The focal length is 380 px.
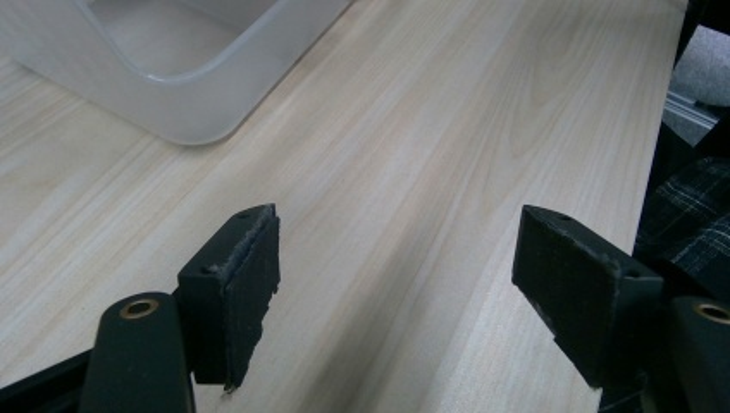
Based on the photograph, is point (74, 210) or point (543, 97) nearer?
point (74, 210)

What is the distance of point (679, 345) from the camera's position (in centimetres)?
6.0

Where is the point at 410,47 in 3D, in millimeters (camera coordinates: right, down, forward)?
(28, -98, 229)

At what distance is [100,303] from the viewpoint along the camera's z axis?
0.144 meters

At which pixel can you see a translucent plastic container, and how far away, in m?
(197, 95), 0.145 m

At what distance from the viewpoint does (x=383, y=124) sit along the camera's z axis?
0.198 meters

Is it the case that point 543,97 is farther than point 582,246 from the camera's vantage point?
Yes

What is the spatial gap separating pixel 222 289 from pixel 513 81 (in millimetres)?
216

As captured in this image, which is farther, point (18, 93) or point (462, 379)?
point (18, 93)

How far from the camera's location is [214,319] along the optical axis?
65mm

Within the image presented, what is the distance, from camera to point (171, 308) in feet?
0.203

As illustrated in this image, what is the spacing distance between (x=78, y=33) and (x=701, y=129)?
1742mm

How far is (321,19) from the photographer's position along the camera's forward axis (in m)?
0.214

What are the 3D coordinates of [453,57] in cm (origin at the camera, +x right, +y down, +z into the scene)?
(5.4, -9.1, 22.8)

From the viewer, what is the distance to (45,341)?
0.446 ft

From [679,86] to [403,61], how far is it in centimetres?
168.3

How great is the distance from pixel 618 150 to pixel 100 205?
10.33 inches

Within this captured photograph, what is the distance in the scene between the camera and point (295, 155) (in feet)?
0.602
